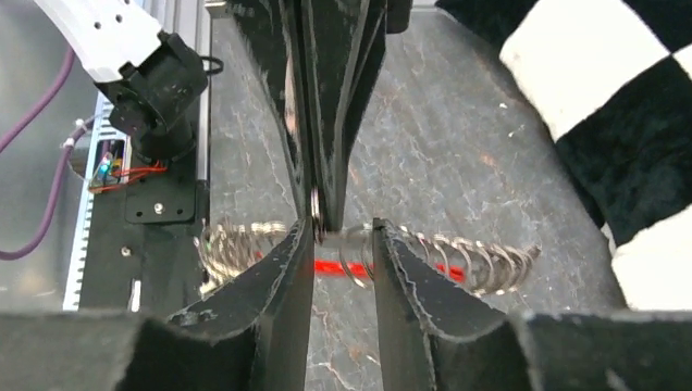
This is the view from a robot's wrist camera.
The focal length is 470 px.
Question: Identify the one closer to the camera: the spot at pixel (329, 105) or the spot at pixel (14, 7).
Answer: the spot at pixel (329, 105)

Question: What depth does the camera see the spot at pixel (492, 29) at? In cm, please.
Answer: around 60.2 centimetres

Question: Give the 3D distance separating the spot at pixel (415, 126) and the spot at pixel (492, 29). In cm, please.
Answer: around 16.6 centimetres

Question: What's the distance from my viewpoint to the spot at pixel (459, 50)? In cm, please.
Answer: around 66.5 centimetres

